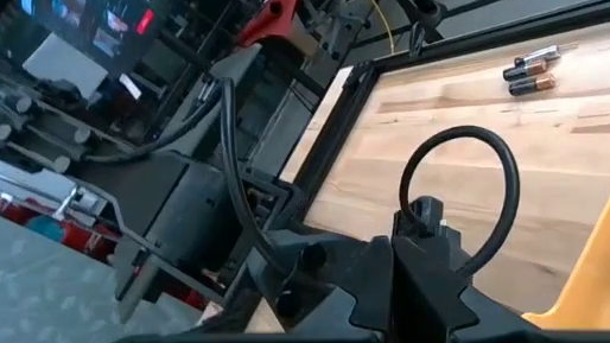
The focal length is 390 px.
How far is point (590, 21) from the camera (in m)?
0.42
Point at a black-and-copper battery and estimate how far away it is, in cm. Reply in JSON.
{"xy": [534, 84], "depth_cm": 43.2}
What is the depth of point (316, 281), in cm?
18.7
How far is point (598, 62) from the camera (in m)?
0.39
